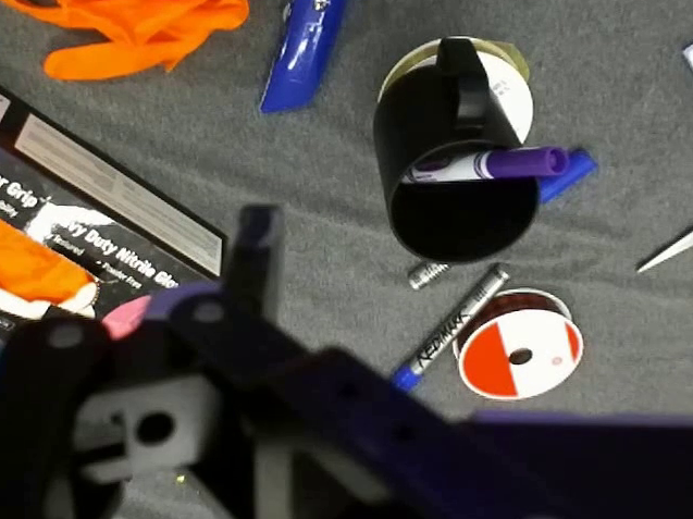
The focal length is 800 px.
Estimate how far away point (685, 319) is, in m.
0.681
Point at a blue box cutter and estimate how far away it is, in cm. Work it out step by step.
Position in the image: (317, 13)
Opposite edges: (290, 4), (342, 18)
Apparent size = √((342 - 290)² + (18 - 4)²) = 54 px
Physical size ≈ 3.3 cm
Distance from the camera = focal length × physical size / apparent size = 800 × 3.3 / 54 = 48.9 cm
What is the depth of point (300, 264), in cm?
61.0
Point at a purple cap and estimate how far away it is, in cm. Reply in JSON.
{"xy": [522, 163], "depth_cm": 39.2}
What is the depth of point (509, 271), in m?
0.631
